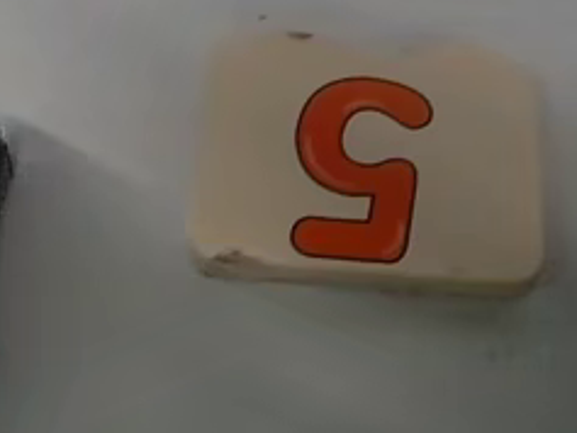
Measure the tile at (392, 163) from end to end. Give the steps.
Actual span ≈ 3.5 cm
Opposite edges: (199, 151), (539, 173)
Span in the image = √((539 - 199)² + (173 - 151)²) = 341 px
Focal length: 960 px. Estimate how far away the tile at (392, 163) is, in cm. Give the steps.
Distance = focal length × actual span / span in the image = 960 × 3.5 / 341 = 9.9 cm
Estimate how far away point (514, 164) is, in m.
0.097
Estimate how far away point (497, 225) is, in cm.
9.4
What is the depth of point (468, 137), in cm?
9.9
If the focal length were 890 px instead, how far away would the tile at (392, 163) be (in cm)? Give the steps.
Distance = focal length × actual span / span in the image = 890 × 3.5 / 341 = 9.1 cm
